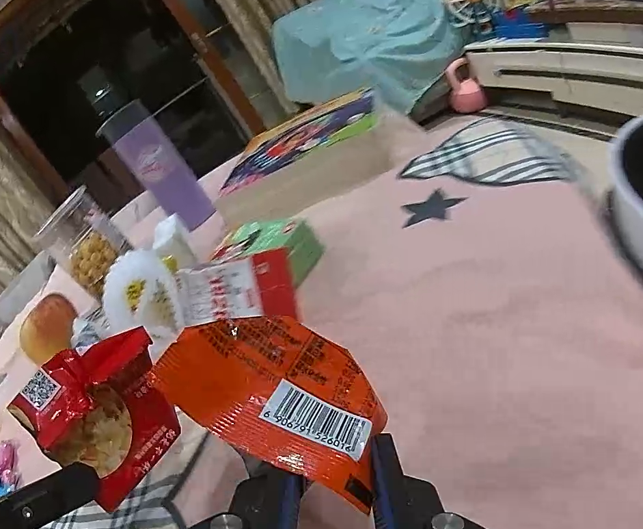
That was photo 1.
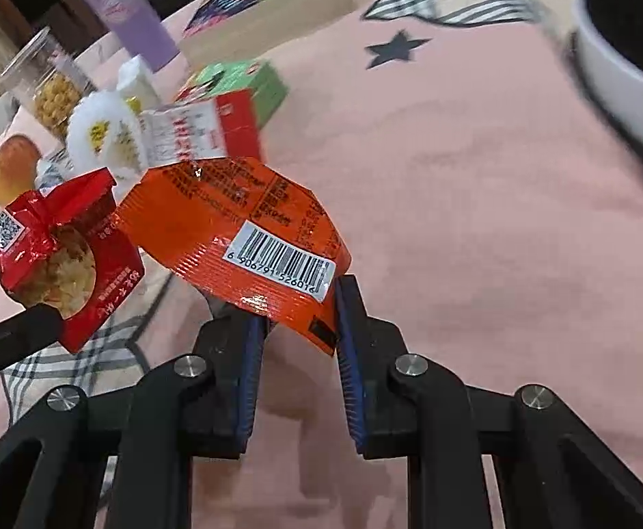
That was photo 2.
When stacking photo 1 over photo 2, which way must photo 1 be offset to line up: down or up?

up

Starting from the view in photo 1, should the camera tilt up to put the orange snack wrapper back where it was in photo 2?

no

